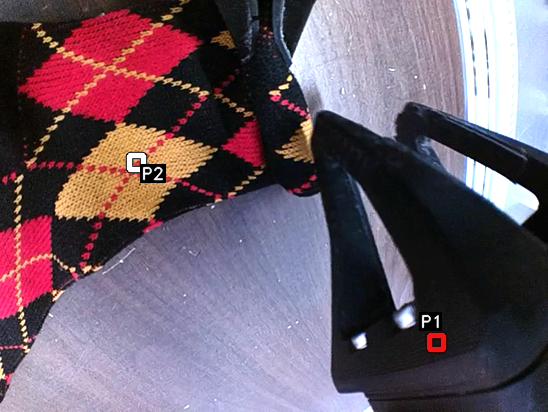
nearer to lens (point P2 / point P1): point P1
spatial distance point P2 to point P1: 92 mm
